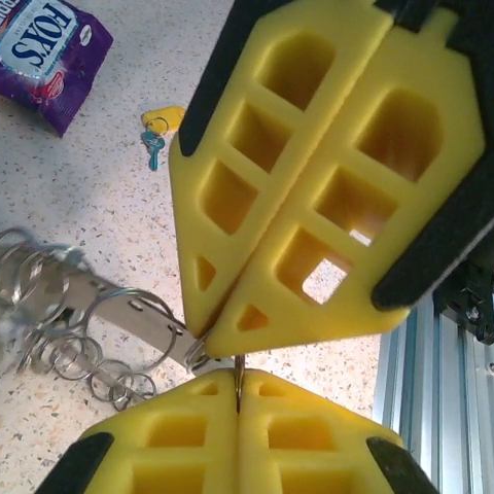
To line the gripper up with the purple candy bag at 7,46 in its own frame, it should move 154 mm left and 71 mm up.
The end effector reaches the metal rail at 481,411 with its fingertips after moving 201 mm right, 198 mm down and 167 mm forward.
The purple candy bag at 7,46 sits 261 mm from the camera.
